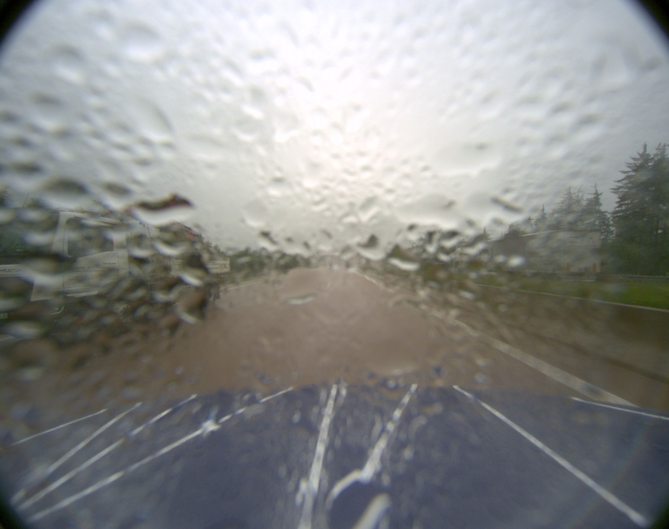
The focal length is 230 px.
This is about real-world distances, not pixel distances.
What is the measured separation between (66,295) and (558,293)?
35.4ft

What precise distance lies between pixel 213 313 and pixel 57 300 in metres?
4.24

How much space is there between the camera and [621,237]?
14.6m

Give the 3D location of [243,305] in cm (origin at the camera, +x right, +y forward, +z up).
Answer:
(-398, 1015, -167)

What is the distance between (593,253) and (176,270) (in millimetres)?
22404

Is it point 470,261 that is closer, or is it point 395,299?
point 395,299

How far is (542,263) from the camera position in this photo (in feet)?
59.6

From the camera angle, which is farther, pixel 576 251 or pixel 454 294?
pixel 576 251

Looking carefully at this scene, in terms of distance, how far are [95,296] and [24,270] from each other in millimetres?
1213

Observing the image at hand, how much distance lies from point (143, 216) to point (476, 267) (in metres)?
28.4

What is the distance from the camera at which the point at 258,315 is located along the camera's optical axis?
8233 mm

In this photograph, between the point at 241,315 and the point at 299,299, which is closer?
the point at 241,315

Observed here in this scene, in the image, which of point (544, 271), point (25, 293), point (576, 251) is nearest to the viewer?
point (25, 293)

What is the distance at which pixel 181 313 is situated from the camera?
358 inches

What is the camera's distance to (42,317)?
185 inches

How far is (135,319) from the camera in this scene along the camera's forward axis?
6.07m

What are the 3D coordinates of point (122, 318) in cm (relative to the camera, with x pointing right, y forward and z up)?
(-525, 577, -125)

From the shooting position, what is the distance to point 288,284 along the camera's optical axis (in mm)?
20251

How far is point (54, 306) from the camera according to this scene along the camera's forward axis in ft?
15.5

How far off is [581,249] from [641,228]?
2802 mm

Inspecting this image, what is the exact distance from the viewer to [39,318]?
15.5ft

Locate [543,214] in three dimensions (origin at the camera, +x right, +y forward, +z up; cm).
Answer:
(6772, 7664, 1729)

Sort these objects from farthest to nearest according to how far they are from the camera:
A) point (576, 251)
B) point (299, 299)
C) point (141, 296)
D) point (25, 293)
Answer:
point (576, 251), point (299, 299), point (141, 296), point (25, 293)
